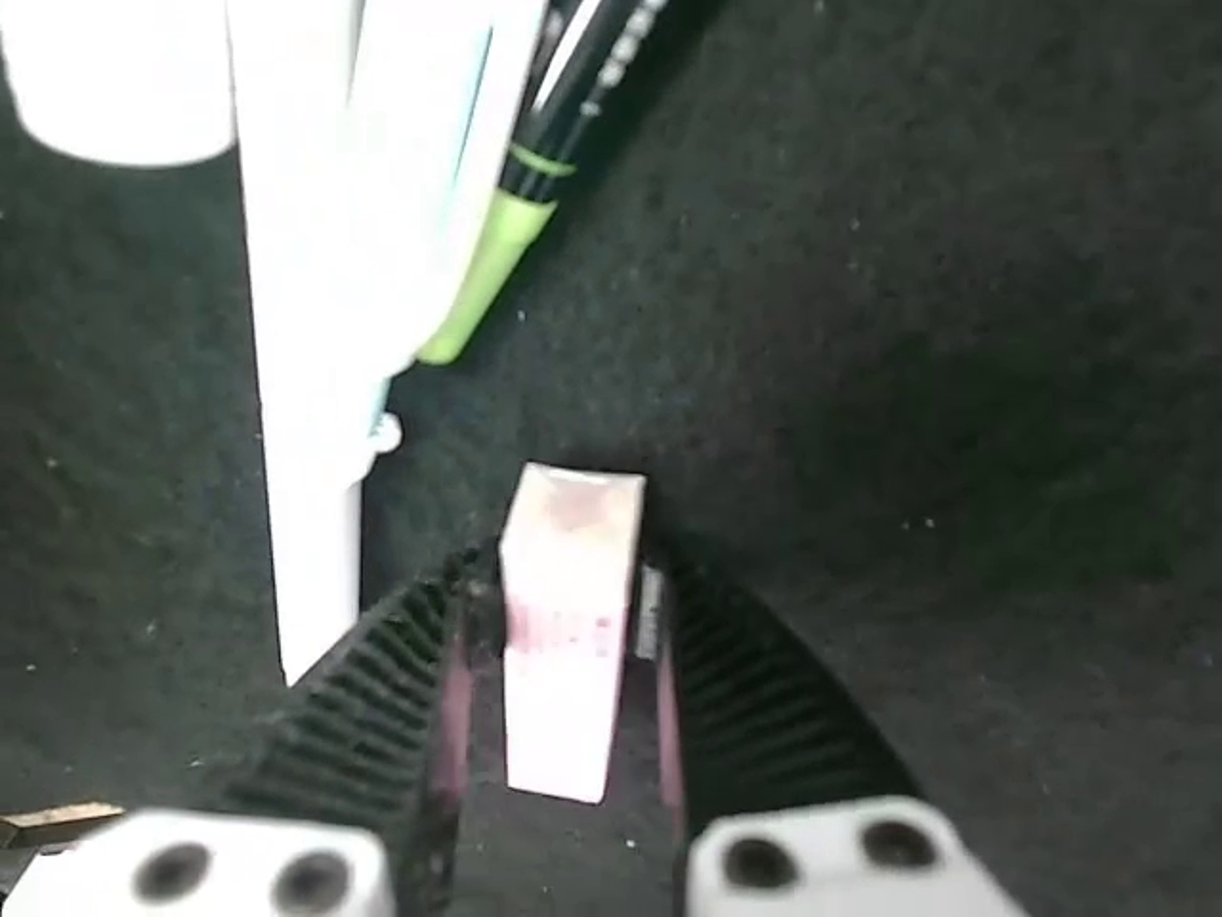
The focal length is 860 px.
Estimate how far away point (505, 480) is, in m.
0.127
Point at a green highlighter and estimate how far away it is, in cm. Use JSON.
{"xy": [503, 270], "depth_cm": 10.0}
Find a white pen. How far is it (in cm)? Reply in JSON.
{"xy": [308, 344], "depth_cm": 10.6}
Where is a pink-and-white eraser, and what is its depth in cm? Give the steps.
Pixel: (568, 631)
Edge pixels: (506, 626), (626, 640)
Apparent size = √((626 − 506)² + (640 − 626)²) = 121 px
Real size ≈ 1.7 cm
Distance = focal length × real size / apparent size = 860 × 1.7 / 121 = 12.1 cm
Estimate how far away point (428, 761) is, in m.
0.090
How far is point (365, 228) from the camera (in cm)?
9.5
